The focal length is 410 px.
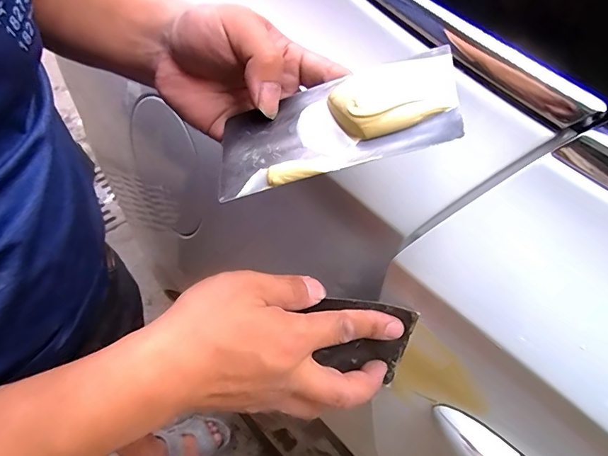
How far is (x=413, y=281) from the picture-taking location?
26.5 centimetres

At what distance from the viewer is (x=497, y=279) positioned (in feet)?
0.792

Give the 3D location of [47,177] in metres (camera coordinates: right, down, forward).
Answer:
(-0.166, -0.033, 0.262)

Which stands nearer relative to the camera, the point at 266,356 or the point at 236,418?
the point at 266,356

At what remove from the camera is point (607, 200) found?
21.8 centimetres

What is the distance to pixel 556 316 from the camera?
228mm

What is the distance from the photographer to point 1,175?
0.776ft

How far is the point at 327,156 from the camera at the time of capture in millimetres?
217

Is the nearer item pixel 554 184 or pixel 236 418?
pixel 554 184

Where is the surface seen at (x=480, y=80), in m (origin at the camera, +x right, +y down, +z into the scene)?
(0.110, -0.092, 0.263)

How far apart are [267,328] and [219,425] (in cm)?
95.7

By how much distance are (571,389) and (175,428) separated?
998 millimetres

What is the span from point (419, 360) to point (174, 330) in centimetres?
16.7

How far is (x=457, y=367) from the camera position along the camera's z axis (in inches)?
10.69

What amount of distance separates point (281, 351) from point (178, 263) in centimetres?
43.9

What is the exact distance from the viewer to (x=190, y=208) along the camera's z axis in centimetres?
63.2

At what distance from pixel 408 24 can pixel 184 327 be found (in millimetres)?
246

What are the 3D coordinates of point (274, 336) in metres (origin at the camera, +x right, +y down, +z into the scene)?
(-0.017, 0.063, 0.240)

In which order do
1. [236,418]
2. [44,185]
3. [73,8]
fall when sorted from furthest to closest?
[236,418], [73,8], [44,185]

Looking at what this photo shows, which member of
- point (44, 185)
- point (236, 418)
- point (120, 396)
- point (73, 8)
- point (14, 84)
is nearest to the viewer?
point (120, 396)

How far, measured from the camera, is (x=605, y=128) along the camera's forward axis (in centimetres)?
22.3

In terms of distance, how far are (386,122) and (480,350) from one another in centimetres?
14.9

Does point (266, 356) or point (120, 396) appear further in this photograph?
point (266, 356)
